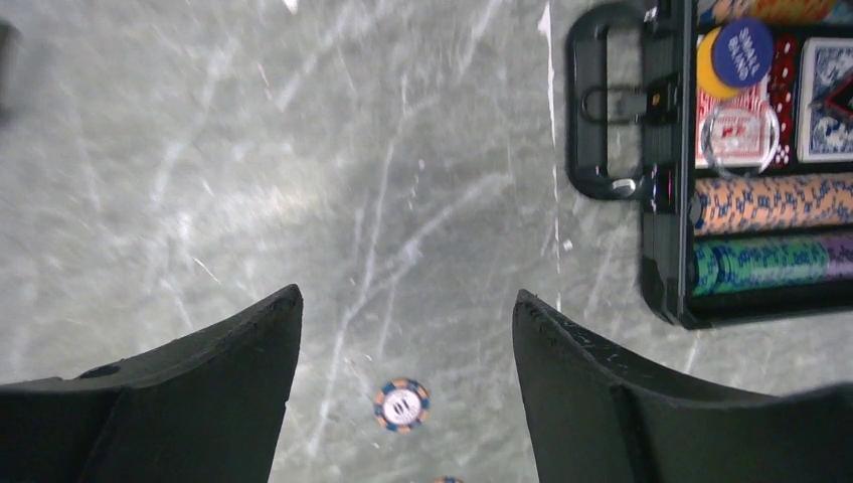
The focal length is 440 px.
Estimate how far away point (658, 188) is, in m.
0.30
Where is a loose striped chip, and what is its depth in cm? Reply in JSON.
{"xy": [402, 405], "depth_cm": 32.1}
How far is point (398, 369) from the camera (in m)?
0.32
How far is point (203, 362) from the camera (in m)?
0.08
